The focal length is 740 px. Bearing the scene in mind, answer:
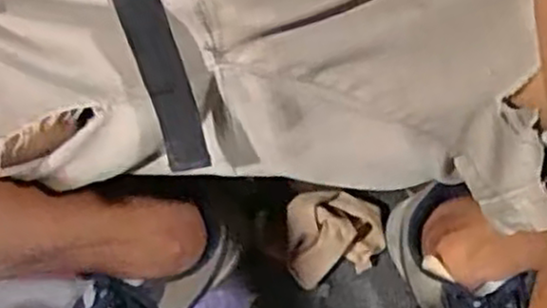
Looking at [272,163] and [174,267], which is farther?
[174,267]

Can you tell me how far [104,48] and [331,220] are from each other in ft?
0.954

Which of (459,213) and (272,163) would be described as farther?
(459,213)

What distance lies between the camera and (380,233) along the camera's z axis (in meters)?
0.668

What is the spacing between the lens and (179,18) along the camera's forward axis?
0.391 metres

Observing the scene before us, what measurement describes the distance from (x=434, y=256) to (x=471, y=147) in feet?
0.525

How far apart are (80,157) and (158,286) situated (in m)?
0.167

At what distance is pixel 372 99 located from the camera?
1.351 feet

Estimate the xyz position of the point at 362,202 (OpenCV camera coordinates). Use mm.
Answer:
(83, 45, 681)

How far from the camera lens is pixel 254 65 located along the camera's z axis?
413 millimetres

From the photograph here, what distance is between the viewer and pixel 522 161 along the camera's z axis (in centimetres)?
42.0

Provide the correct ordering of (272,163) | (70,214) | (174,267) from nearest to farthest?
1. (272,163)
2. (70,214)
3. (174,267)

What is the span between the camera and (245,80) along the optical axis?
16.55 inches

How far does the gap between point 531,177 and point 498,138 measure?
0.040m

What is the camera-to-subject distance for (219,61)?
0.414 metres

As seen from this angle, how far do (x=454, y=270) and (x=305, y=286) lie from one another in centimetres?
16.4

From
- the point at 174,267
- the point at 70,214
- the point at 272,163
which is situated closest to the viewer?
the point at 272,163

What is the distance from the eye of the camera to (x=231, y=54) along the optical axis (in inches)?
16.18

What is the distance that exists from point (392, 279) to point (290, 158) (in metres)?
0.242

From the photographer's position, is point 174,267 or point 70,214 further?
point 174,267

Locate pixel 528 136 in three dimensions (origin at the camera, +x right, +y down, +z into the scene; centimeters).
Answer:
(14.2, -1.0, 40.7)

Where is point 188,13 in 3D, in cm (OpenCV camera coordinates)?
(-4.2, -7.0, 39.0)

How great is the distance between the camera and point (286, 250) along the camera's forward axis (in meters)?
0.682
